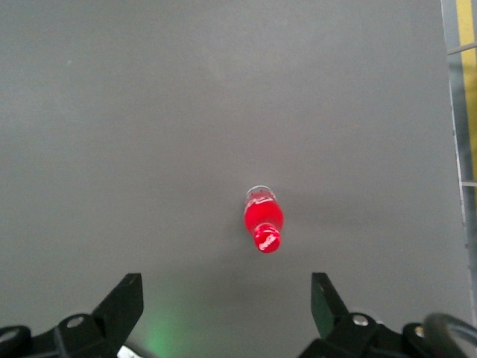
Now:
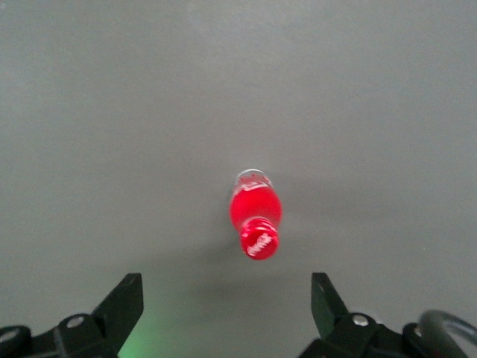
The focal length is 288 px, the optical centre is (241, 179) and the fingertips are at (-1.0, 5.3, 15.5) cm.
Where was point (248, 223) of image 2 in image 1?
[258, 228]
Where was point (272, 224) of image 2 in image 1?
[276, 228]
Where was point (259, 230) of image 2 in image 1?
[267, 232]
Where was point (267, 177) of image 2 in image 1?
[272, 192]
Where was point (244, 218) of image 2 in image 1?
[255, 225]
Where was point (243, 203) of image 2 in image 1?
[254, 213]
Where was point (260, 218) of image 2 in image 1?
[267, 223]
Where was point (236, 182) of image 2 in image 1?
[248, 196]
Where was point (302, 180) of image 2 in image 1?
[301, 194]
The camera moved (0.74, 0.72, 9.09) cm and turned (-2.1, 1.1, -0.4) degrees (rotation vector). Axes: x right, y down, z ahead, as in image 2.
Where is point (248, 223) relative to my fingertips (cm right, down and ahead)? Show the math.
Same point in image 1: (258, 228)
Lens distortion: small
With the camera's turn undone = (258, 228) rotated by (2.1, -1.1, 0.4) degrees = (252, 217)
Disparity in y = 217 - 223 = -6 px, too small to triangulate
Depth ≈ 21.3 cm
Right of the camera = (x - centre x) × depth / focal length = (248 - 241) × 21.3 / 288 = 0.5 cm
Down from the camera = (y - centre y) × depth / focal length = (223 - 179) × 21.3 / 288 = 3.3 cm
From the fingertips = (right, down, depth) - fingertips = (0.5, 3.3, 21.3) - (-1.0, 5.3, 15.5) = (1.5, -2.0, 5.8) cm
Between the fingers? no
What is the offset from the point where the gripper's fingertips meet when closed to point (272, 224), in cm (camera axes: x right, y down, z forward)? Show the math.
Same point in image 1: (276, 228)
Lens distortion: small
With the camera's turn undone = (276, 228) rotated by (2.1, -1.1, 0.4) degrees = (270, 217)
Disparity in y = 217 - 224 = -7 px, too small to triangulate
Depth ≈ 20.7 cm
Right of the camera = (x - centre x) × depth / focal length = (272 - 241) × 20.7 / 288 = 2.2 cm
Down from the camera = (y - centre y) × depth / focal length = (224 - 179) × 20.7 / 288 = 3.2 cm
From the fingertips = (right, down, depth) - fingertips = (2.2, 3.2, 20.7) - (-1.0, 5.3, 15.5) = (3.2, -2.1, 5.2) cm
Between the fingers? no
